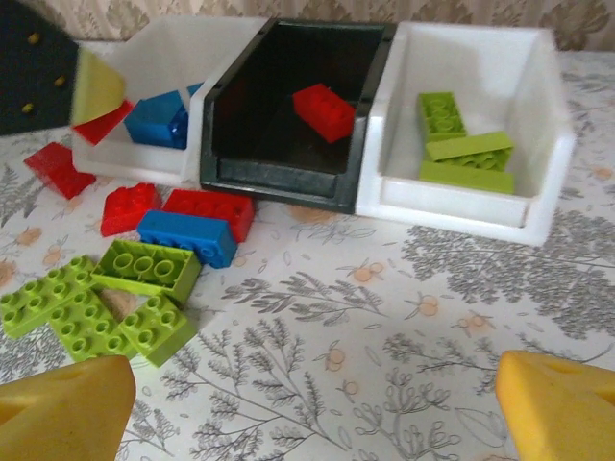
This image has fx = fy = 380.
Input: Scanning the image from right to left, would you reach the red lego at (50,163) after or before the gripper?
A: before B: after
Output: B
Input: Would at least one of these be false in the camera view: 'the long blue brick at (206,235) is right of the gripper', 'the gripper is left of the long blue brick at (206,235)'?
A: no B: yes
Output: B
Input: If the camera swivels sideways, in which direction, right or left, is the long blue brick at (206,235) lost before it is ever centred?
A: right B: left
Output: A
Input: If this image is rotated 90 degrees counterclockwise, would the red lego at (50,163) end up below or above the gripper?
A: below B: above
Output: A
